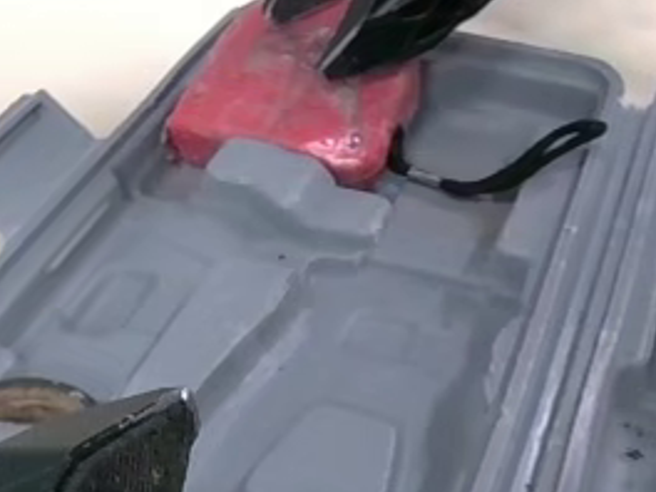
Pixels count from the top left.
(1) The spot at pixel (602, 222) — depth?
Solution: ~23.1 centimetres
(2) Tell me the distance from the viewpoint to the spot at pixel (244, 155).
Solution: ~25.8 centimetres
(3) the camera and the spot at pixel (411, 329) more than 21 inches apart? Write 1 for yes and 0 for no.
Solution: 0
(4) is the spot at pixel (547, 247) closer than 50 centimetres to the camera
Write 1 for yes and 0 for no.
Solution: 1
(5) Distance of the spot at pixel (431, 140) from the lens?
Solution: ~27.6 centimetres
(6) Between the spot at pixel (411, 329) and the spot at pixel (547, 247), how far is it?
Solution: ~3.9 centimetres
